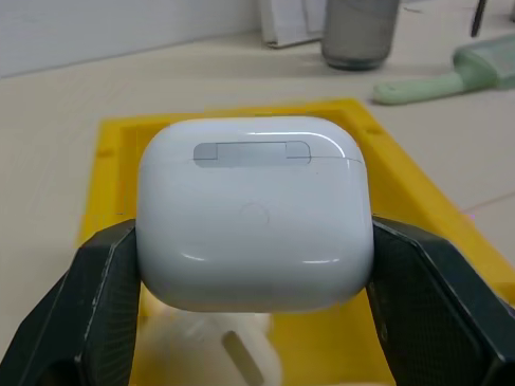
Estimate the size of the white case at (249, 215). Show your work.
Physical size: about 5.0 cm
Edge pixels: (136, 215), (370, 215)
Apparent size = 370 - 136 = 234 px
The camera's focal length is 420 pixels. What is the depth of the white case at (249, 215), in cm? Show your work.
Distance from the camera = focal length * physical size / apparent size = 420 * 5.0 / 234 = 9.0 cm
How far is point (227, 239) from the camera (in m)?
0.08
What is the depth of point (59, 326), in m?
0.06
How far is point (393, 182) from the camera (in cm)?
17.8
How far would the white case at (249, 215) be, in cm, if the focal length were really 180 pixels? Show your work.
Distance from the camera = focal length * physical size / apparent size = 180 * 5.0 / 234 = 3.8 cm
